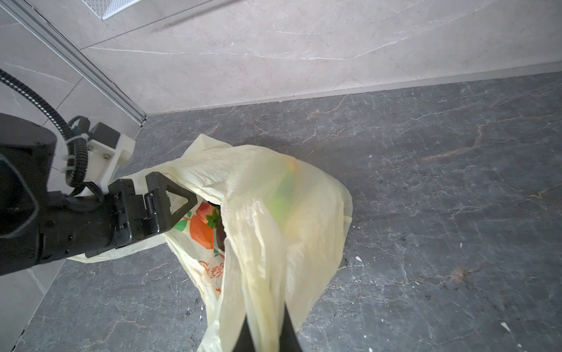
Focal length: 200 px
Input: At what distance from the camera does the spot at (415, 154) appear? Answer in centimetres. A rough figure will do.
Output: Roughly 35 cm from the viewpoint.
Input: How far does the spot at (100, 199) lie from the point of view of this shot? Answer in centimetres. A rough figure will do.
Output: I'd say 21 cm.
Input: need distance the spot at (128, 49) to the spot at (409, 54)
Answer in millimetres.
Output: The distance is about 687 mm.
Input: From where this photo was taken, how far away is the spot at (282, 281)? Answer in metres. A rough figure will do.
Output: Close to 0.09 m.
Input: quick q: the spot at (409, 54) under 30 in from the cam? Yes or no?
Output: Yes.
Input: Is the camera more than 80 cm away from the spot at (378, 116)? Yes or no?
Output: No.
